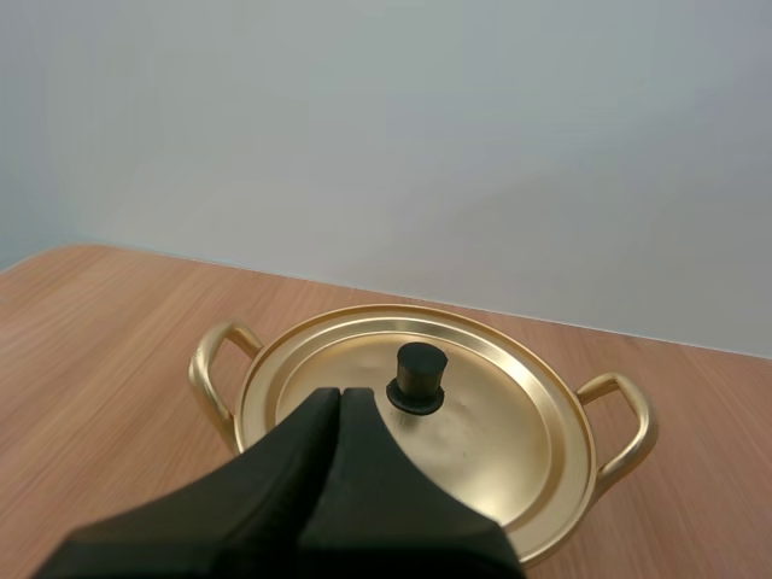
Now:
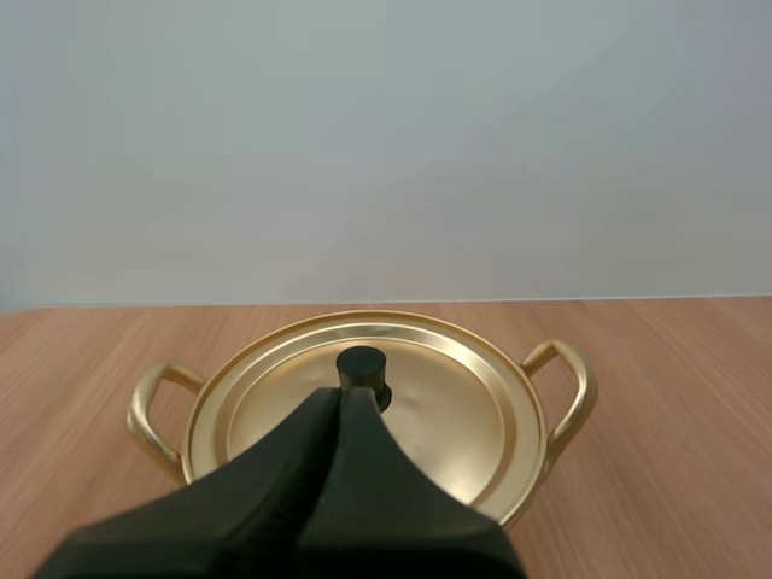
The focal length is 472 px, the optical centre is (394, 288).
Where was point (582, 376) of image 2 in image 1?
[644, 417]
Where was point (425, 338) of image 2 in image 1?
[482, 347]
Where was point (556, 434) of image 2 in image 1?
[606, 471]
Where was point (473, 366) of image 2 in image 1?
[527, 385]
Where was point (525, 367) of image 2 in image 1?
[579, 396]
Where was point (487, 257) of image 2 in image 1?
[547, 275]
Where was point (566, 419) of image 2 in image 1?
[619, 457]
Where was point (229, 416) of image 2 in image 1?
[281, 386]
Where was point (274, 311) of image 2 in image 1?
[325, 289]
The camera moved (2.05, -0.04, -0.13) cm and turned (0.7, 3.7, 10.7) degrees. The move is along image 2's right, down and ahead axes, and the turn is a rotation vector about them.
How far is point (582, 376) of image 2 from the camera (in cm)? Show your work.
Match in image 1: (644, 417)
Lens distortion: small
Corrected for the turn = (644, 417) rotated by (-0.7, -3.7, -10.7) degrees = (626, 374)
Disparity in x = 626 − 582 = 44 px
Pixels from centre = 626 − 394 = 232 px
Depth = (focal length × move right − pixels from centre × move ahead) ÷ disparity = (472 × 2.05 − 232 × (-0.13)) ÷ 44 = (967.6 − (-30.16)) ÷ 44 = 997.76 ÷ 44 = 22.7 cm
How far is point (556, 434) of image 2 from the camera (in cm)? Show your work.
Match in image 1: (606, 471)
Lens distortion: small
Corrected for the turn = (606, 471) rotated by (-0.7, -3.7, -10.7) degrees = (601, 434)
Disparity in x = 601 − 556 = 45 px
Pixels from centre = 601 − 394 = 207 px
Depth = (focal length × move right − pixels from centre × move ahead) ÷ disparity = (472 × 2.05 − 207 × (-0.13)) ÷ 45 = (967.6 − (-26.91)) ÷ 45 = 994.51 ÷ 45 = 22.1 cm
